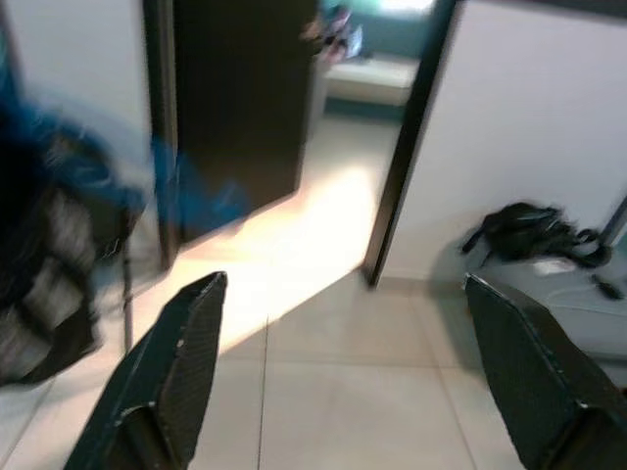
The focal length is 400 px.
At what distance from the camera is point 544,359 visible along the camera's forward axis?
7.4cm

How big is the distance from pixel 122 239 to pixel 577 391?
997mm

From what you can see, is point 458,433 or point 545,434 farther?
point 458,433

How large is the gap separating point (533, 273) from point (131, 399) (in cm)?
112.0

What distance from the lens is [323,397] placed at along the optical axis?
995 mm

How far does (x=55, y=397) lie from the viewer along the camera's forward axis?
0.921 meters

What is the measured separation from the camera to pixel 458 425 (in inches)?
38.15

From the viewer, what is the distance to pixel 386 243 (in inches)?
50.12

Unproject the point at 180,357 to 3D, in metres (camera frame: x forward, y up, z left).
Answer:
(0.074, -0.024, 0.025)

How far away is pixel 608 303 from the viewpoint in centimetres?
95.2

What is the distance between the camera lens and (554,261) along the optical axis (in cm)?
105.5

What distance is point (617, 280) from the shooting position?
103.5cm

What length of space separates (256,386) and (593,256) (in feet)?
3.202

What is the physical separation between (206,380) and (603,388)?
76 millimetres

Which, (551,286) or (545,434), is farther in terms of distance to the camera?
(551,286)

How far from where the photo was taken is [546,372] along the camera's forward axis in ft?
0.241

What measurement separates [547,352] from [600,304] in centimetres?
109.2

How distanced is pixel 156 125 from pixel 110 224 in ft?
1.043

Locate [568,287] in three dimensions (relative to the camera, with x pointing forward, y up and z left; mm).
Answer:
(981, -148, -634)

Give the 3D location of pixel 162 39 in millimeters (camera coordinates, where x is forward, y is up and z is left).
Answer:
(961, 458, 368)
